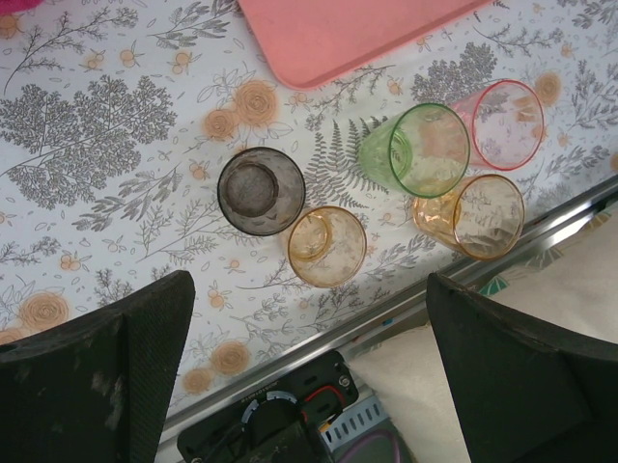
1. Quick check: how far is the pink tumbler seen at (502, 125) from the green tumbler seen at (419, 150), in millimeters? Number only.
99
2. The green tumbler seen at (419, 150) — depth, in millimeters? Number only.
418
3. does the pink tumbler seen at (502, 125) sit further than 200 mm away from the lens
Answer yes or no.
Yes.
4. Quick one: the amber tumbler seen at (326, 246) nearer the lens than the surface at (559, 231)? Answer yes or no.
Yes.
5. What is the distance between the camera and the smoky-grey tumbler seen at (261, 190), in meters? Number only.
0.387
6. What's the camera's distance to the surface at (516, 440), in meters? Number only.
0.089
